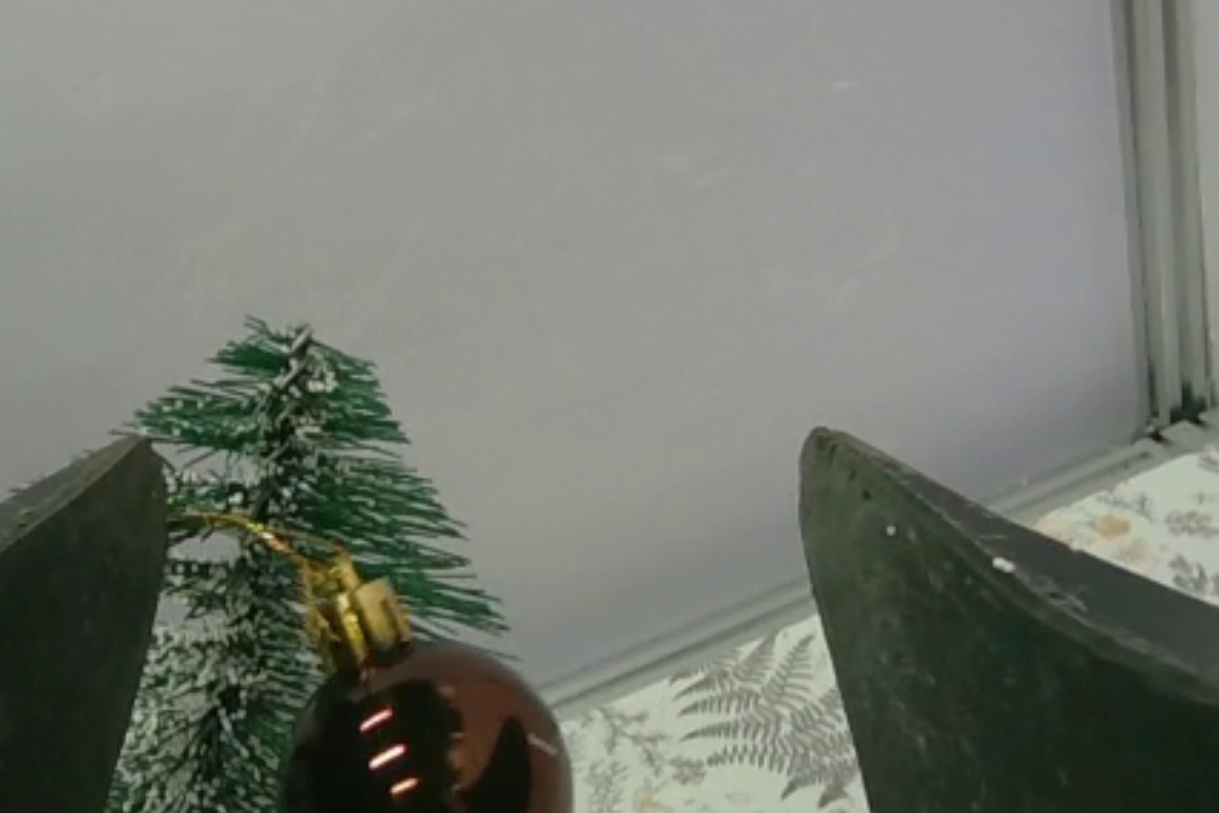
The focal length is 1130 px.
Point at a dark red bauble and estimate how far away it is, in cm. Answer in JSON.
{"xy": [430, 774], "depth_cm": 13.6}
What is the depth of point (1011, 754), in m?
0.090
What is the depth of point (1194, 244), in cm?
70.0
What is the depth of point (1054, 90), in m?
0.666
